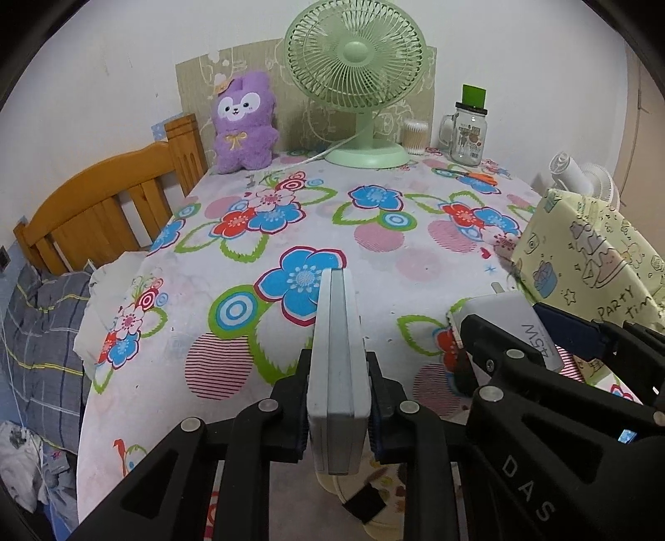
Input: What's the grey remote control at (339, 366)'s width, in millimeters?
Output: 19 mm
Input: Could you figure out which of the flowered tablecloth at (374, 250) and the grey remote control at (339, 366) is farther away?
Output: the flowered tablecloth
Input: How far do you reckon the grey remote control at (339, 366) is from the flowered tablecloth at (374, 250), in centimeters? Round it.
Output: 18 cm
